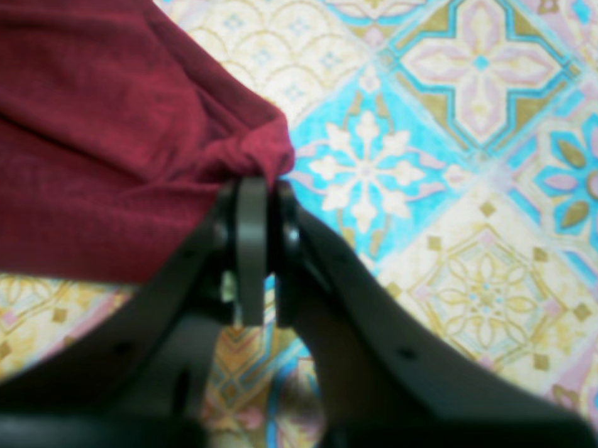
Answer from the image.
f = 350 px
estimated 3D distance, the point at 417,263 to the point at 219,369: 4.6 in
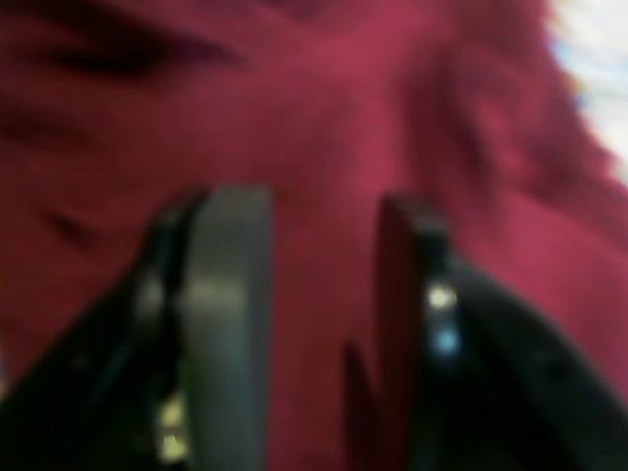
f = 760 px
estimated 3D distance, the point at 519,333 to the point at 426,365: 0.5 in
